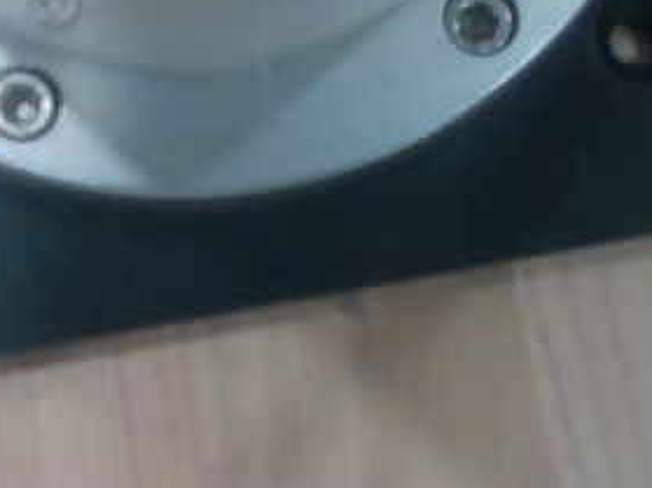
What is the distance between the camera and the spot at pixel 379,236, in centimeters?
16.1
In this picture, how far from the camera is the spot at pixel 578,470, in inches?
7.0
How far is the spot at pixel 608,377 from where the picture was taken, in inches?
7.1
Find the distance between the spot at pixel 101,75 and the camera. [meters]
0.139
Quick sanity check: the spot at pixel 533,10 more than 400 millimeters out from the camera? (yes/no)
no
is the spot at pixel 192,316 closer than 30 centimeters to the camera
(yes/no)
yes
